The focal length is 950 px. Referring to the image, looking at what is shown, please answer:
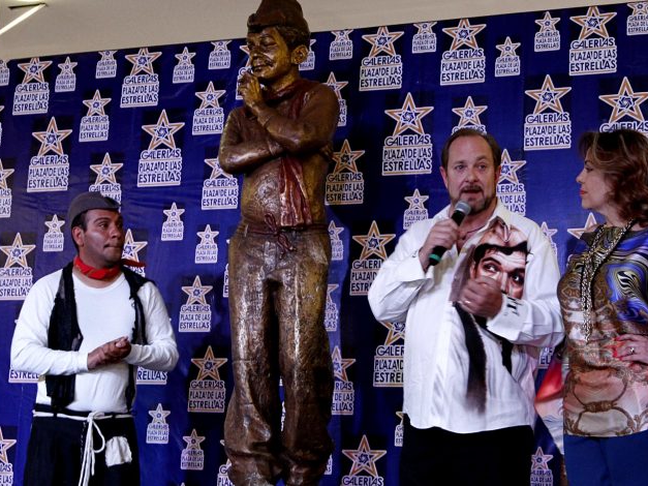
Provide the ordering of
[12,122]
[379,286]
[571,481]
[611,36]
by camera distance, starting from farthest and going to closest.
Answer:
[12,122] > [611,36] > [379,286] > [571,481]

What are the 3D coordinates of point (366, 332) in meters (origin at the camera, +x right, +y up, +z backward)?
(0.20, -0.43, -4.57)

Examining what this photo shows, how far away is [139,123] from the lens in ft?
17.0

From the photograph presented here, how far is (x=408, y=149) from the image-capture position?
4.67 metres

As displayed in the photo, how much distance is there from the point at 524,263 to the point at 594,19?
176 cm

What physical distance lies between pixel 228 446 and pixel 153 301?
0.83 metres

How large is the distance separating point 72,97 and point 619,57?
9.56 feet

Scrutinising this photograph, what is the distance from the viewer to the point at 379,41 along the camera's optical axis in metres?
4.81

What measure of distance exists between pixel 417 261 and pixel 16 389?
277cm

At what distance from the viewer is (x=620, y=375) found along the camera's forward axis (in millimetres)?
2790

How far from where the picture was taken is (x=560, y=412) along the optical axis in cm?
312

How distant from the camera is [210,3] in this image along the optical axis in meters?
6.54

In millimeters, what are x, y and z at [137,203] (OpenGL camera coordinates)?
(-996, 213, -5102)

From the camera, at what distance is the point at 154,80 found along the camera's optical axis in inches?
204

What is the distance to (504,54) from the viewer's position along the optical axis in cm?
462

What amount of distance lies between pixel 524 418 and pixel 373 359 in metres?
1.47

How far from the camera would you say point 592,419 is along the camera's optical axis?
9.14 feet

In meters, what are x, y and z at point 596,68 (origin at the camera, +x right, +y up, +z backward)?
(1.28, 0.82, -4.49)

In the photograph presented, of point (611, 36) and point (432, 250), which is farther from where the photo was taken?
point (611, 36)

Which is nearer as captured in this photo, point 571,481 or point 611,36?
point 571,481

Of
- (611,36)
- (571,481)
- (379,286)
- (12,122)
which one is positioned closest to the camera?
(571,481)

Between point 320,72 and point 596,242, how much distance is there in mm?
2260

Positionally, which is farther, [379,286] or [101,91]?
[101,91]
